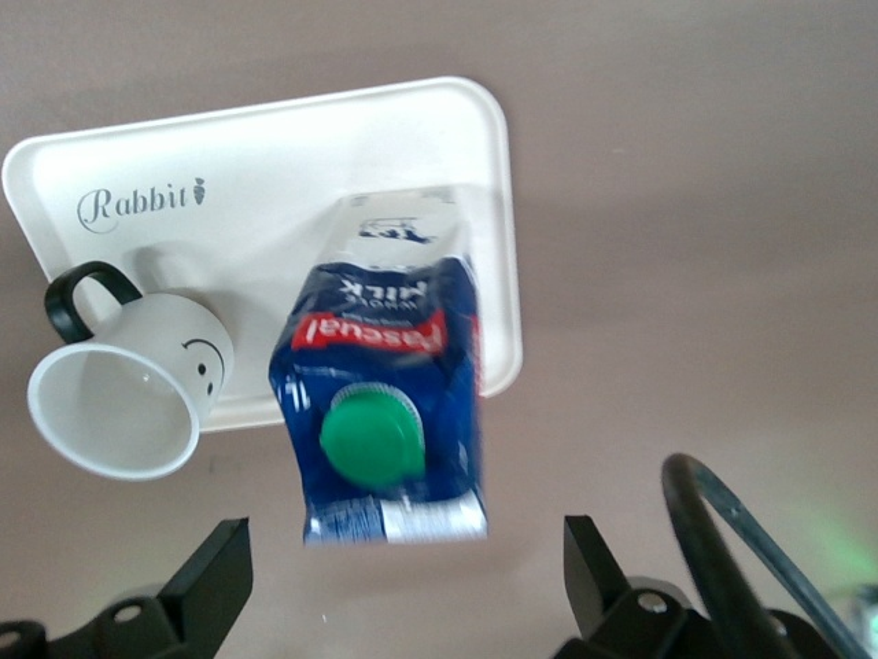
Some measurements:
The tray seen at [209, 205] — how far ahead of the fingertips along the approach axis in centimetres? Roughly is fine.
19 cm

With respect to the gripper, is the tray located on the left or on the right?
left

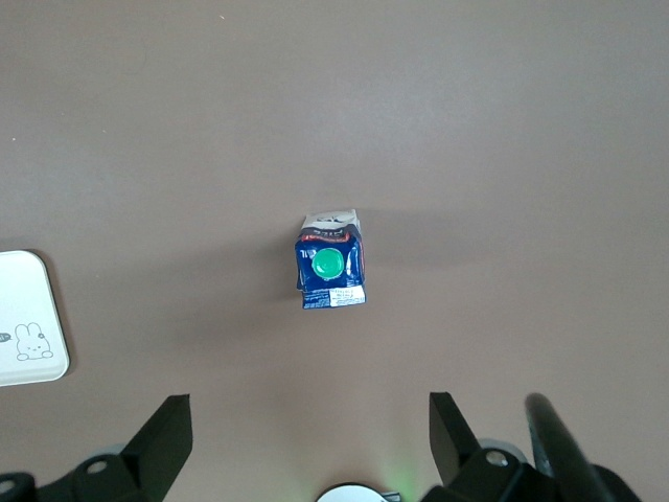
The green cap — how far ahead of the fingertips along the approach axis in centimetres? Roughly is fine.
26 cm

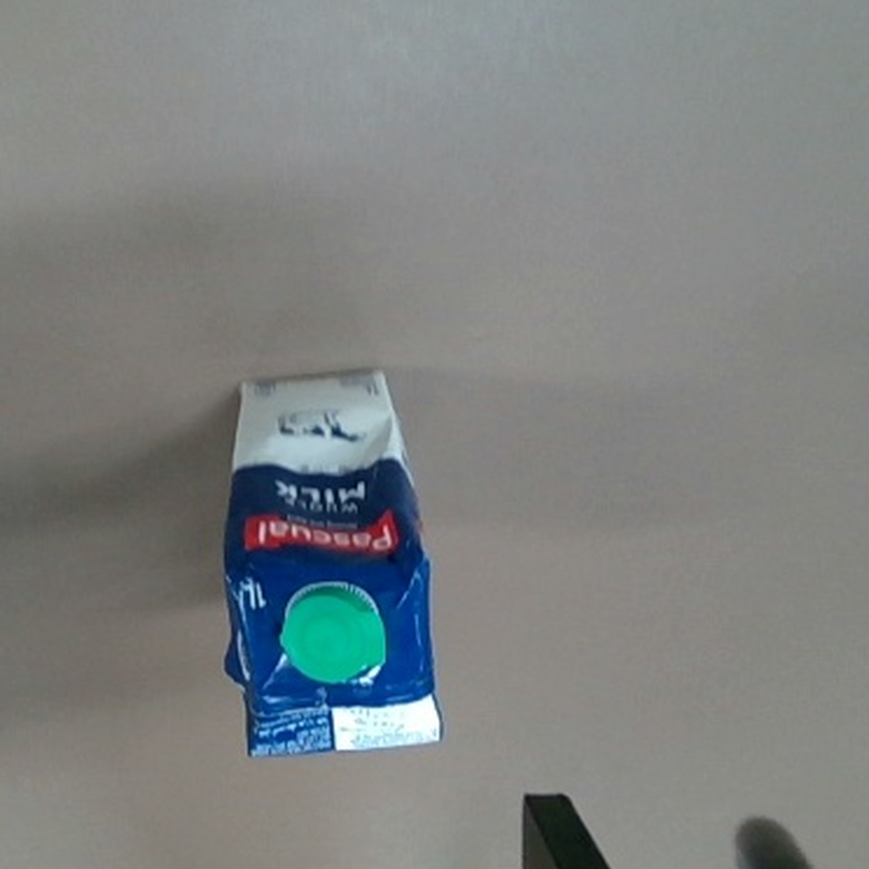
The green cap — how far ahead of the fingertips along the approach axis in centimetres? Roughly is fine.
13 cm

